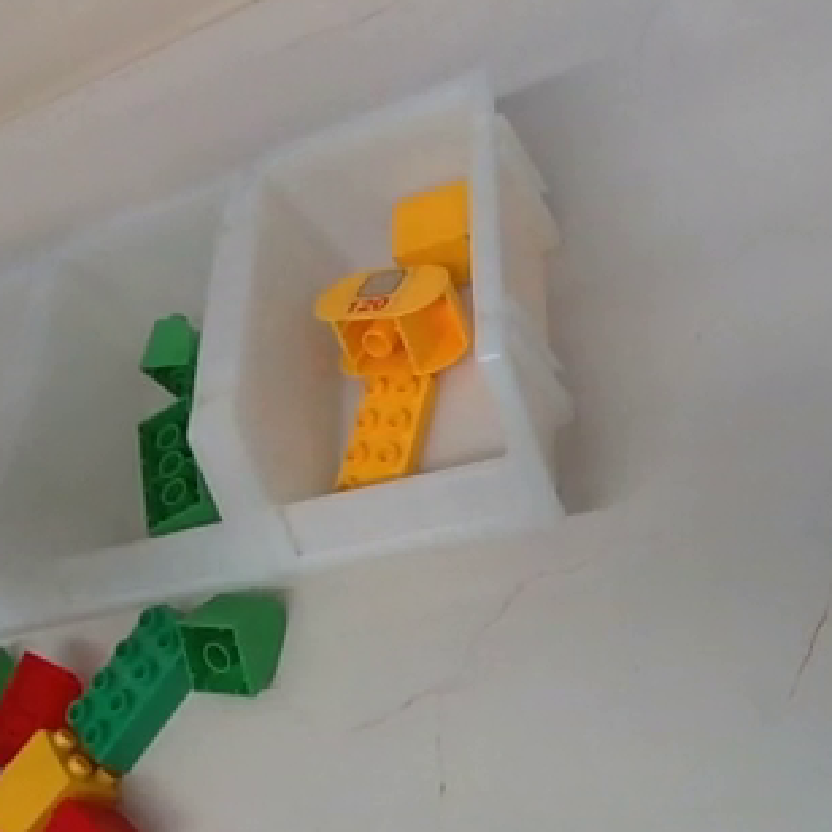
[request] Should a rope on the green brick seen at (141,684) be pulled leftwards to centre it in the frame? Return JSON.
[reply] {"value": "no"}
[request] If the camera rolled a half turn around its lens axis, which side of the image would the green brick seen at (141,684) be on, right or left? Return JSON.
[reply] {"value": "right"}
